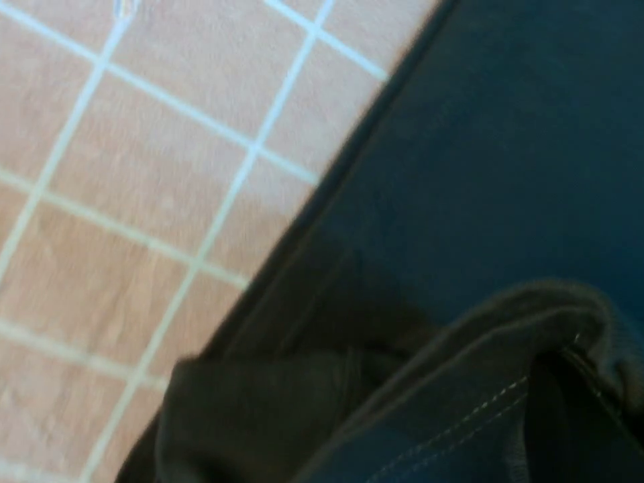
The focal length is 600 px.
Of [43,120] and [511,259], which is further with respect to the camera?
[511,259]

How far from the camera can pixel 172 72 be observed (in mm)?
177

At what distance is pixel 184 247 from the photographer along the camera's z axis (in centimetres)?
18.8

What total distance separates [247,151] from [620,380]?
0.124m

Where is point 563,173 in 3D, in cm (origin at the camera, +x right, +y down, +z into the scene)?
(8.6, -2.4, 21.2)

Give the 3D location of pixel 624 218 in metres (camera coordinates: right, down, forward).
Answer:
(0.115, -0.009, 0.225)

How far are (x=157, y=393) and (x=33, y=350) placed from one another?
38 millimetres

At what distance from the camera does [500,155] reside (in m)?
0.202

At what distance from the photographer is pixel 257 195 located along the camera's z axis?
191 millimetres

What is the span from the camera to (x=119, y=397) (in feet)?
0.629

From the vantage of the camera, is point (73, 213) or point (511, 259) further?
point (511, 259)

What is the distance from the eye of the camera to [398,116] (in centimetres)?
19.4

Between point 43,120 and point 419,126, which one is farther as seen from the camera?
point 419,126

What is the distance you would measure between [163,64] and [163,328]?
0.079m

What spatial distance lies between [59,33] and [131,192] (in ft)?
0.150

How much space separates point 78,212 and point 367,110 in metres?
0.092

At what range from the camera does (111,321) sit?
0.612 ft

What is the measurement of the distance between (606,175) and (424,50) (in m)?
0.084

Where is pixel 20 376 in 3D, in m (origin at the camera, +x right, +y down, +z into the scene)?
(-0.088, 0.039, 0.183)

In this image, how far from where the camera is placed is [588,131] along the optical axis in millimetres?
212

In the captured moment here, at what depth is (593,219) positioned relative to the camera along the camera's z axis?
0.221 m
